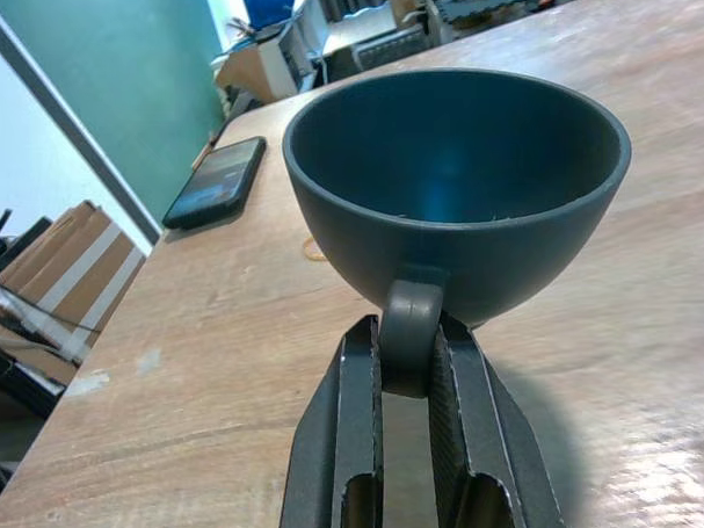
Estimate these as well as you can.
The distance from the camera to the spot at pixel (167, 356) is 28.4 cm.
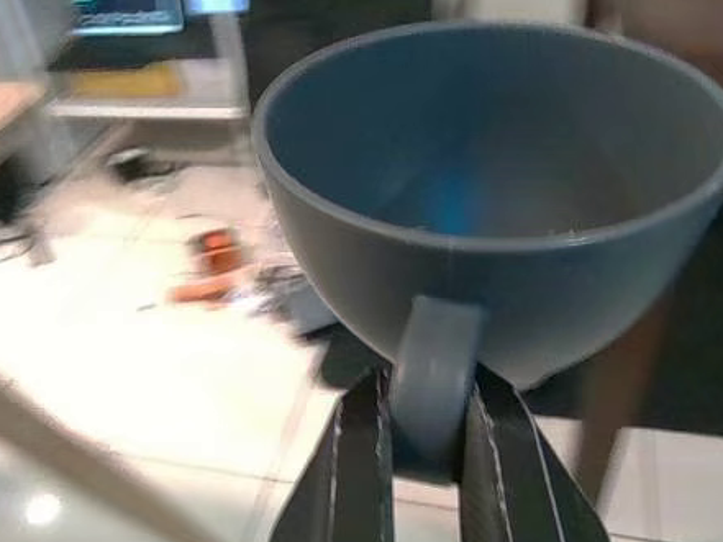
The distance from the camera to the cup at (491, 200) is 17.9 cm.
